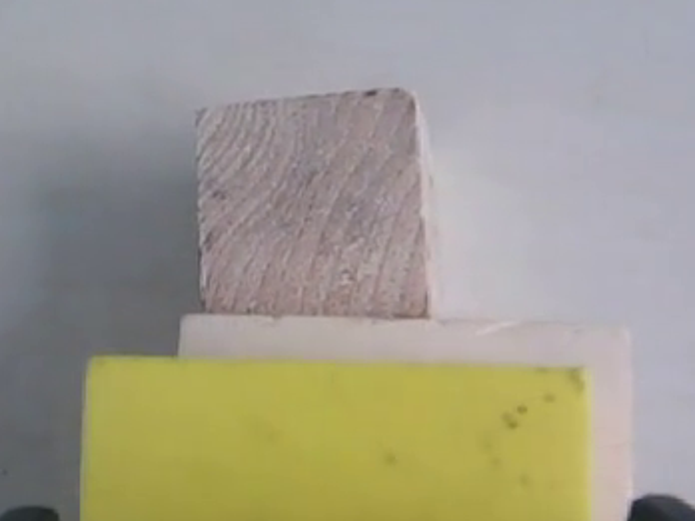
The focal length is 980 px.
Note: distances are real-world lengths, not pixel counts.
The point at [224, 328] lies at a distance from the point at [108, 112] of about 0.12m.
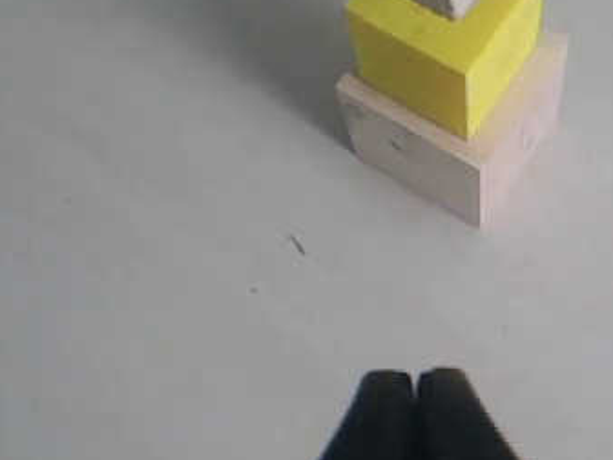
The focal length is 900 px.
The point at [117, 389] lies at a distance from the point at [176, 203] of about 0.10m.
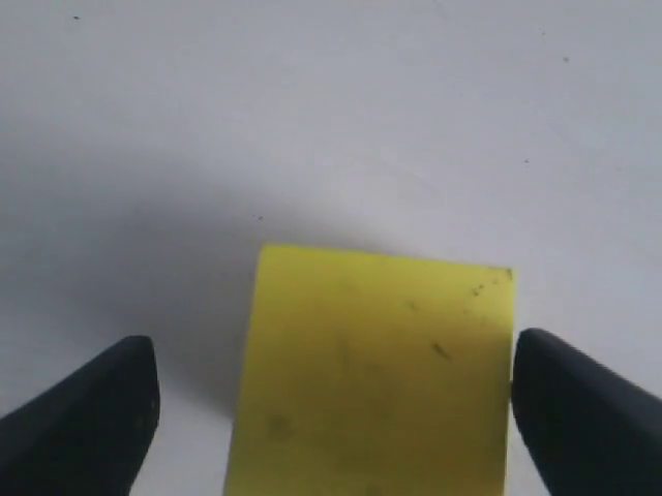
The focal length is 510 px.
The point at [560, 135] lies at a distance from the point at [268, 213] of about 0.11m.
